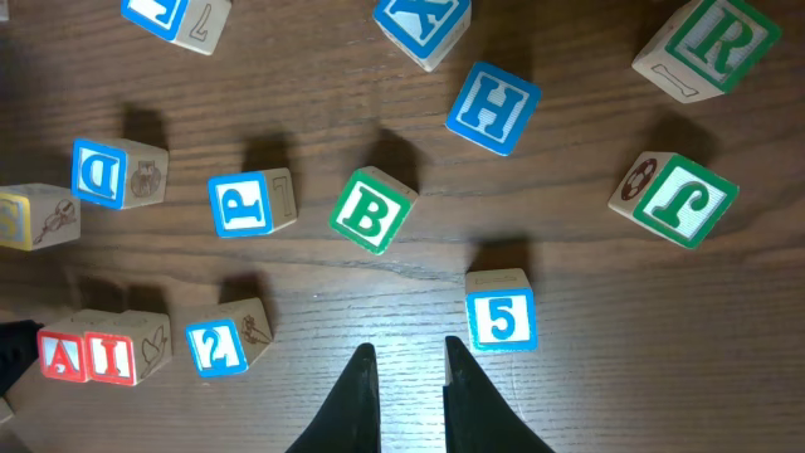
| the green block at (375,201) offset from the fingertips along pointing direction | 10.0 centimetres |
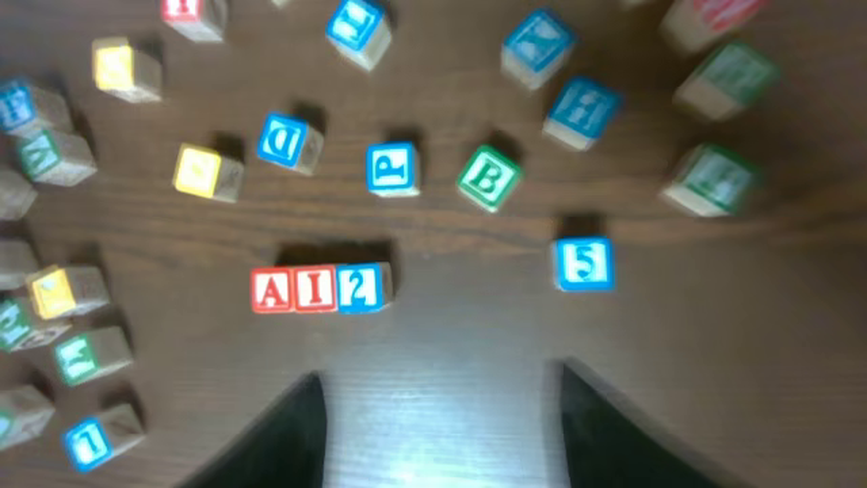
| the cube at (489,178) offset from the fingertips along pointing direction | 19.1 centimetres |
